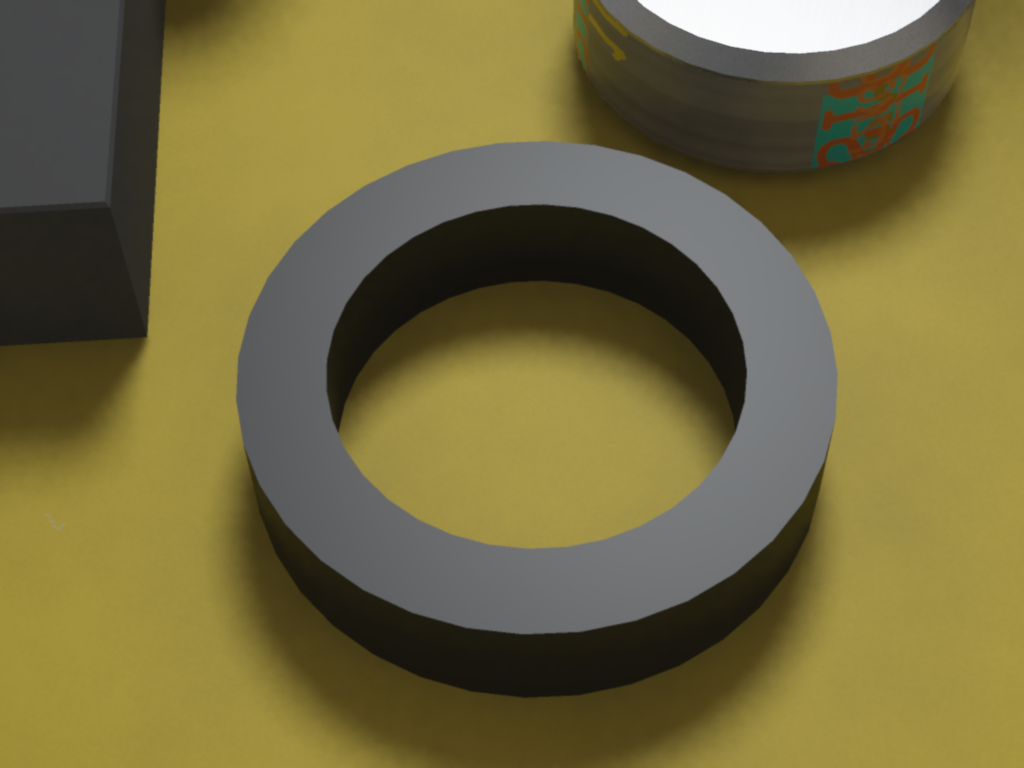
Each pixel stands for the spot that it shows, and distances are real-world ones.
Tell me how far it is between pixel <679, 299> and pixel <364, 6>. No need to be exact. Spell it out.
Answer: One hundred thirteen millimetres.
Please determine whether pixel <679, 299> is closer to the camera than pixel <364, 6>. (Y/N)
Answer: Y.
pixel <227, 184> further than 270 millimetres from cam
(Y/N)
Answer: Y.
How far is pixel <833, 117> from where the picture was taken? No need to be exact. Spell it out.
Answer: Three hundred eighty-seven millimetres.
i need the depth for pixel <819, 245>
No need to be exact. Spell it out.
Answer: Three hundred ninety-four millimetres.
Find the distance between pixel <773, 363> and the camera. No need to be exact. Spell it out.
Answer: Three hundred forty-eight millimetres.
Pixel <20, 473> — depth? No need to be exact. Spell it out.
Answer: Three hundred sixty-five millimetres.
